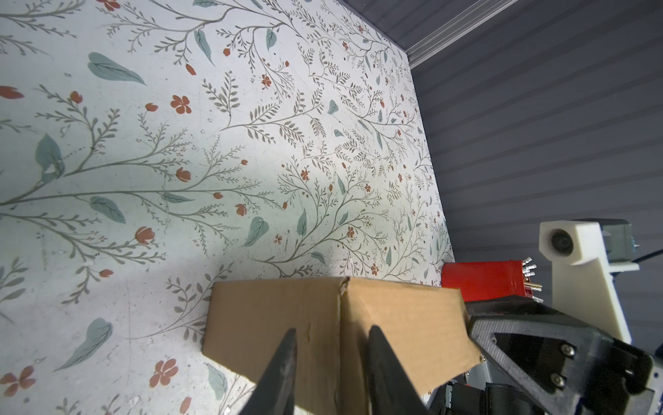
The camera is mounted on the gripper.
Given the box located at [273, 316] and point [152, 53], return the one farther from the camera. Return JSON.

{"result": "point [152, 53]"}

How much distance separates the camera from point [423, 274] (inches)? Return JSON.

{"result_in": 19.4}

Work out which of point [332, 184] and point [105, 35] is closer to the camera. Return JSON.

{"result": "point [105, 35]"}

